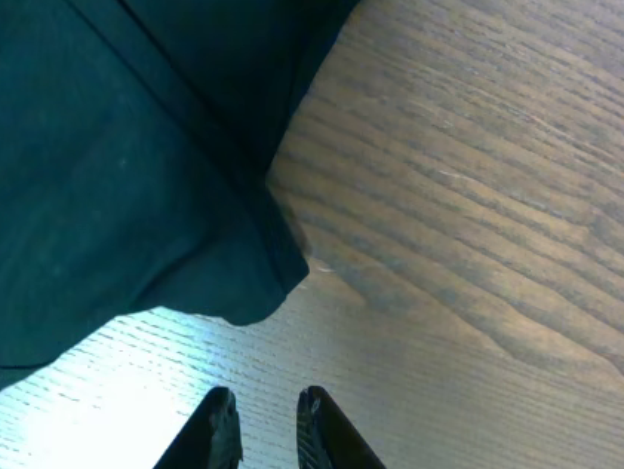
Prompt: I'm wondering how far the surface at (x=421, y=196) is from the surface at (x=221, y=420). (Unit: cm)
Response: ~16.6cm

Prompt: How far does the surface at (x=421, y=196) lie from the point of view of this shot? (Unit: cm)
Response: ~22.3cm

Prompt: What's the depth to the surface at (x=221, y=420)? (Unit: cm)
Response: ~7.7cm

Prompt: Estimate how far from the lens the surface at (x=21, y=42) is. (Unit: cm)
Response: ~16.6cm

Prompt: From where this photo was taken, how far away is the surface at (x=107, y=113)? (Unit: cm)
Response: ~17.5cm

